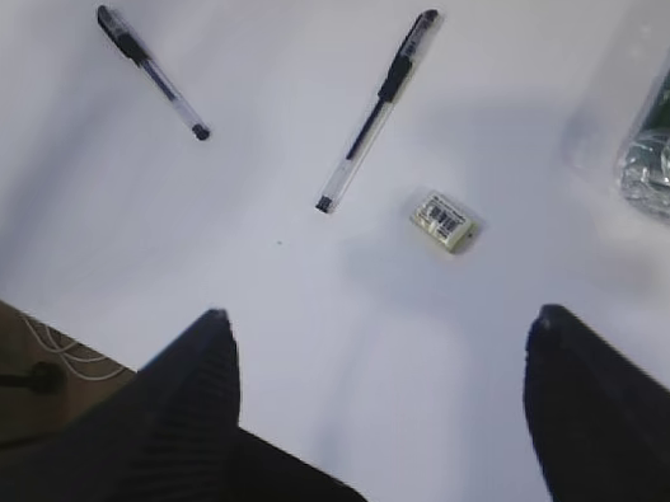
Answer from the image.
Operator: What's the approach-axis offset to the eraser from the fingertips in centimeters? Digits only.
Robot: 21.9
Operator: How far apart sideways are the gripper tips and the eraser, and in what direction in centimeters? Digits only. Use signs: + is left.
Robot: -4.2
